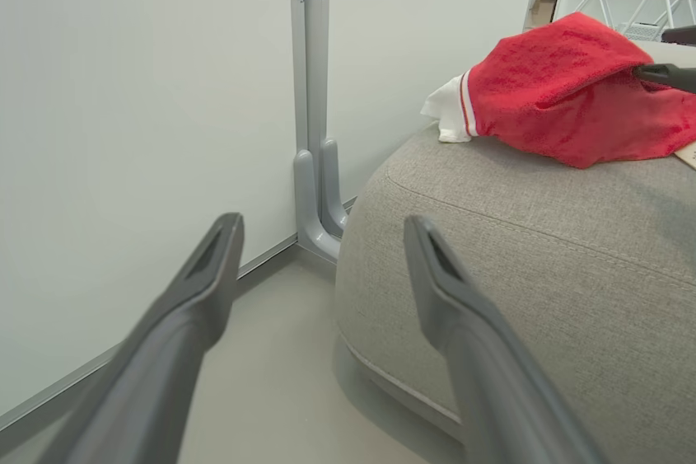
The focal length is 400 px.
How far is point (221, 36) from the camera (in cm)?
49.4
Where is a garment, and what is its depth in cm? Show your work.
Position in the image: (551, 96)
Edges: (569, 164), (597, 22)
Apparent size = sqrt((597 - 569)^2 + (164 - 22)^2) = 145 px
Physical size: about 11.3 cm
Depth = focal length * physical size / apparent size = 400 * 11.3 / 145 = 31.2 cm
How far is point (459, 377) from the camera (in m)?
0.07
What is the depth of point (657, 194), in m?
0.31
